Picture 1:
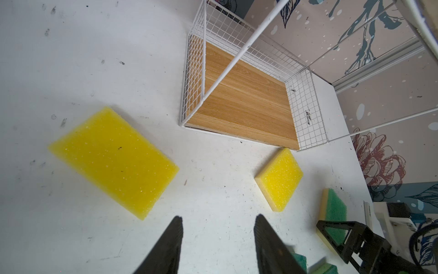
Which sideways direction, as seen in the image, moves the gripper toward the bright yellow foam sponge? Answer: left
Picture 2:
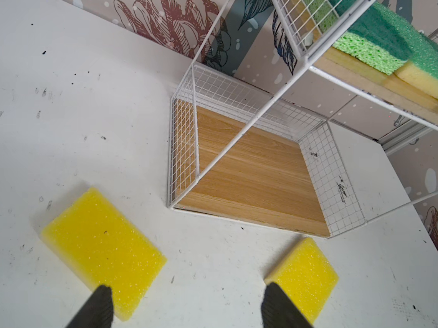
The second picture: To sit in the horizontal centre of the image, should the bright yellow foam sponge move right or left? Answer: right
